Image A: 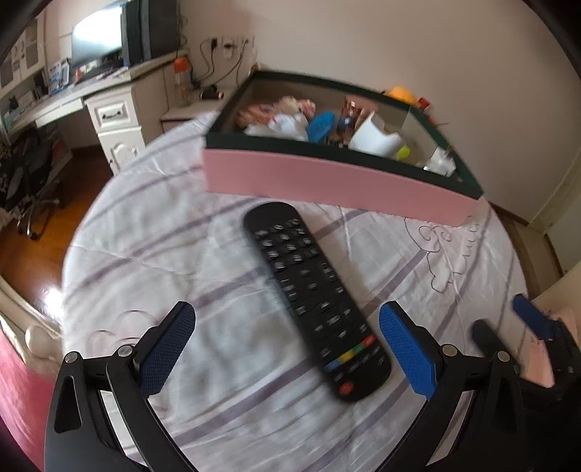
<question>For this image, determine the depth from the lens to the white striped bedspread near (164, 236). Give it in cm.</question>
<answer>15.2 centimeters or so.</answer>
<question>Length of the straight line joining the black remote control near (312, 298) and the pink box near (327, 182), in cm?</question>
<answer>Straight line: 9.4 centimeters.</answer>
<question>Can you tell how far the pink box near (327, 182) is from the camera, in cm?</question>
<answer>That's 17.5 centimeters.</answer>
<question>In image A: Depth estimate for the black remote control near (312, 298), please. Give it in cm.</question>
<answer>That's 13.2 centimeters.</answer>
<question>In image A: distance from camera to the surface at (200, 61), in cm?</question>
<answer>I'd estimate 87.1 centimeters.</answer>
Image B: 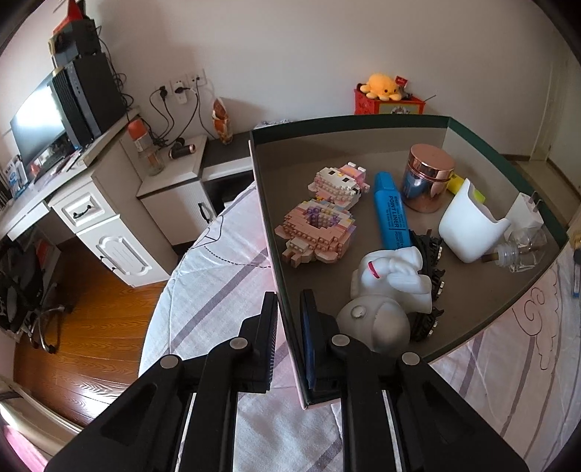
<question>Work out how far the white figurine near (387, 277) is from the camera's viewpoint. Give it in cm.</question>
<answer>Depth: 11.0 centimeters.</answer>
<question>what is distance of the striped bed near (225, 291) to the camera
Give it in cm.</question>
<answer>The camera is 16.3 centimeters from the striped bed near (225, 291).</answer>
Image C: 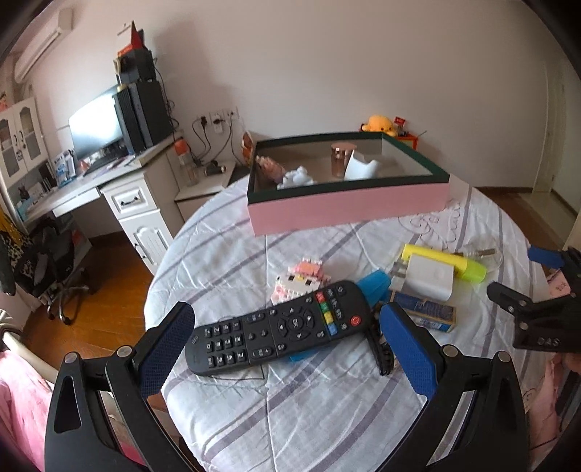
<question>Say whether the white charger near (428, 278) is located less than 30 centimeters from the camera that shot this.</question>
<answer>yes</answer>
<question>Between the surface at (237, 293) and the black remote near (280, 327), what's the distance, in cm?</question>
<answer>Best guess: 7.0 centimeters.</answer>
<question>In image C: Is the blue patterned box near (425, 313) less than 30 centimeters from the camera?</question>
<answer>yes</answer>
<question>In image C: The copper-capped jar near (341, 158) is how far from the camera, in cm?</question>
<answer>I'd estimate 34.3 centimeters.</answer>
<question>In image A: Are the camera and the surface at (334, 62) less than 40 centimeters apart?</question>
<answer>no</answer>
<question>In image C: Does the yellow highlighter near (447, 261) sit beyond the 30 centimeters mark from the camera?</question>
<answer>no</answer>
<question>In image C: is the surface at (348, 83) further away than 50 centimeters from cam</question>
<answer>yes</answer>
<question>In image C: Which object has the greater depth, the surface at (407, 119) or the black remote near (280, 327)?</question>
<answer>The surface at (407, 119) is deeper.</answer>
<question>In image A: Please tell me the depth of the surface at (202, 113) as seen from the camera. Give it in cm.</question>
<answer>It's about 84.6 centimeters away.</answer>
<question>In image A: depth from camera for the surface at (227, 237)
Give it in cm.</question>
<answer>16.1 centimeters from the camera.</answer>
